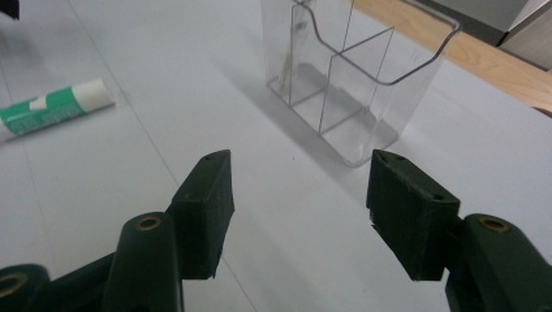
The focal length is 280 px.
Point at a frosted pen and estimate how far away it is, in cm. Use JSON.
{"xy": [73, 100], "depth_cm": 24.4}
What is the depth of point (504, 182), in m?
0.21
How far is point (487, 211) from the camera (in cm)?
20.2
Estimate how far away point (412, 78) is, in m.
0.16
